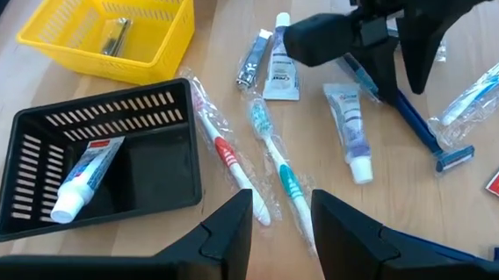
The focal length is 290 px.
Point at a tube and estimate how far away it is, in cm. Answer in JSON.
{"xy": [81, 183], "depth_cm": 22.0}
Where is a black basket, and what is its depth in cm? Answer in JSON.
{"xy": [151, 183], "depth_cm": 26.7}
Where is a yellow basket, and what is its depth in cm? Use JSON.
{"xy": [61, 31], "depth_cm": 30.7}
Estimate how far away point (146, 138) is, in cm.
28.6
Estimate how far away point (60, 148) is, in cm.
27.8
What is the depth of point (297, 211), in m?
0.247
